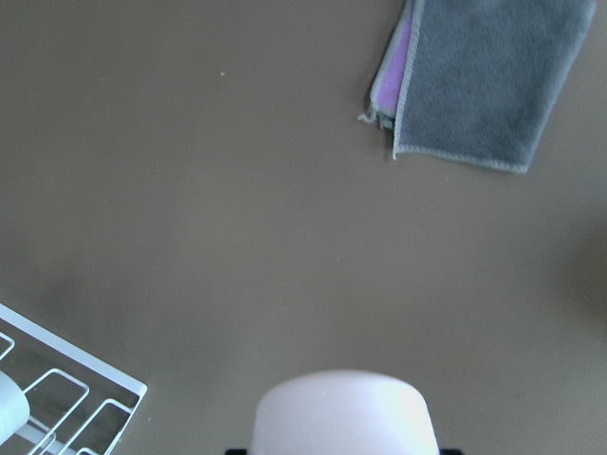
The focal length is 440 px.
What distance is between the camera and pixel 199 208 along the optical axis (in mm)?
383

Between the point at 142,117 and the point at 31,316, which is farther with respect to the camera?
the point at 31,316

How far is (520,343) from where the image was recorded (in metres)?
0.391

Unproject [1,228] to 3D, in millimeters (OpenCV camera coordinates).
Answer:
(-283, 3, 408)

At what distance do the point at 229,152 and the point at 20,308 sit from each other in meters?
0.271

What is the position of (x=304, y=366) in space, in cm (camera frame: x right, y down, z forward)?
(0.0, 13.4, 42.0)

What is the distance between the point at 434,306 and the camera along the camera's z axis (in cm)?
38.8

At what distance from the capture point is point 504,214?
1.172 feet

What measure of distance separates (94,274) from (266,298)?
164 mm

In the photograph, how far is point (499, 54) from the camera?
1.026ft

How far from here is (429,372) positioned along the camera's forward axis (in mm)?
409

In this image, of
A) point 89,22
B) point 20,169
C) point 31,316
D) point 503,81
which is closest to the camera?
point 503,81

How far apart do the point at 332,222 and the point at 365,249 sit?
38 millimetres

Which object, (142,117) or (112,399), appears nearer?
(142,117)

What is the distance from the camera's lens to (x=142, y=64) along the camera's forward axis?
349mm

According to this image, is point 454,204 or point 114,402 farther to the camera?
point 114,402

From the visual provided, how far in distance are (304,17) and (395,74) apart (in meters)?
0.079

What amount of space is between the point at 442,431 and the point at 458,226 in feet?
0.693

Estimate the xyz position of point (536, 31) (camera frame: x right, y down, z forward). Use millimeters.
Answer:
(161, -136, 305)

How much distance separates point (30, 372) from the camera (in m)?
0.457

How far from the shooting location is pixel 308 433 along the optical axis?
0.395ft

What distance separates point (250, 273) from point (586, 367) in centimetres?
31.3

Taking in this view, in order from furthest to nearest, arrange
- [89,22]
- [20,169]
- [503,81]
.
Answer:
[20,169], [89,22], [503,81]
